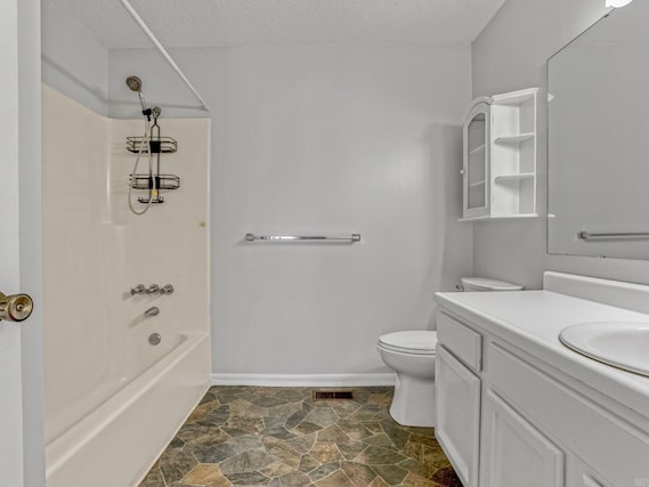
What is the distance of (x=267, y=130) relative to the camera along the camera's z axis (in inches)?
94.9

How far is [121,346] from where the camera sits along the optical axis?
7.35ft

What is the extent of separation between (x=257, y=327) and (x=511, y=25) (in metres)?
2.38

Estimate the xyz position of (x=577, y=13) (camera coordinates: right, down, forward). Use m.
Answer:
(1.07, -0.98, 1.54)

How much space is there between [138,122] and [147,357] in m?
1.56

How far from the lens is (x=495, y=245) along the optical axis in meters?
2.17

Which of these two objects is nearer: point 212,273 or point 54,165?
point 54,165

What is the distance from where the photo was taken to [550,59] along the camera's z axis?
1.68m

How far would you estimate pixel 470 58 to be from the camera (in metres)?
2.44

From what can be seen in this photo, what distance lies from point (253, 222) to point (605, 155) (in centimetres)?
188

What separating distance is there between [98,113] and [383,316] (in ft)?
7.78

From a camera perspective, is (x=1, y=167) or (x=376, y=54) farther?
(x=376, y=54)

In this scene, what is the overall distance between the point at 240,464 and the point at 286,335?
0.94m

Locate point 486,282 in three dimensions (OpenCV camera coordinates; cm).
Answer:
(93, 22, 207)

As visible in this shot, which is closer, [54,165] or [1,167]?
[1,167]

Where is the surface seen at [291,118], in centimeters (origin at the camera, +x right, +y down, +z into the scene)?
(-23, -85, 242)

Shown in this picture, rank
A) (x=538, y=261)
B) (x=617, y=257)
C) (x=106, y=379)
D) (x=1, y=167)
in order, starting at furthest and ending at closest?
(x=106, y=379)
(x=538, y=261)
(x=617, y=257)
(x=1, y=167)

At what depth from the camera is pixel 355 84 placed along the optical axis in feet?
7.96

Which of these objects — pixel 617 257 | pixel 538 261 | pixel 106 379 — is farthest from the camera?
pixel 106 379

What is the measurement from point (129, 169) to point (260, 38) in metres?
1.23

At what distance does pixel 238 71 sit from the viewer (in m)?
2.41

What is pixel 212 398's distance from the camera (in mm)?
2227

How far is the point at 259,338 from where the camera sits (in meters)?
2.45
